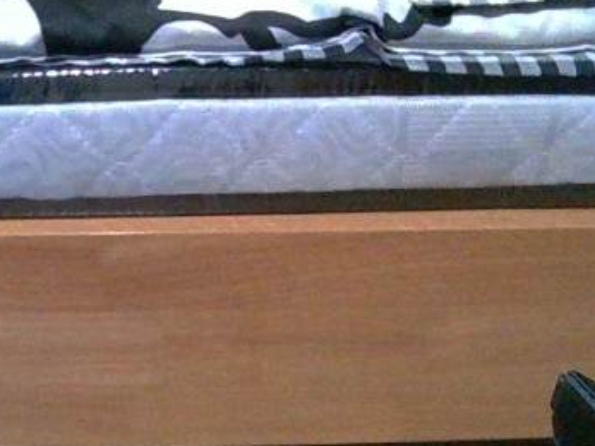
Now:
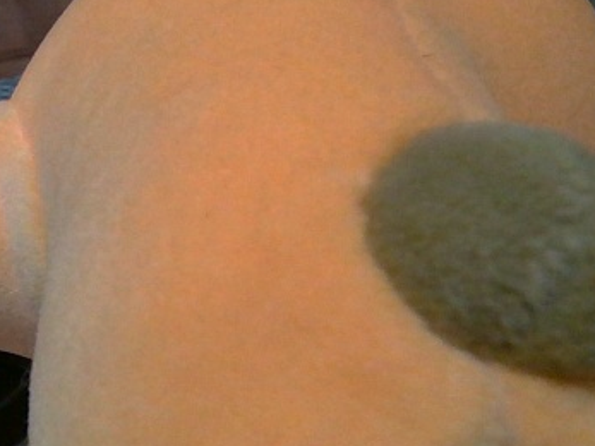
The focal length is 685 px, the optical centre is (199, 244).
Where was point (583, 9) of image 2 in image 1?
out of view
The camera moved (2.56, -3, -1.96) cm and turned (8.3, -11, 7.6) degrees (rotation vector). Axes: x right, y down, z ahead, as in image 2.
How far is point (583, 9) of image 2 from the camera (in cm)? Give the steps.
Match in image 1: out of view, so can't triangulate
Estimated depth ≈ 11.4 cm
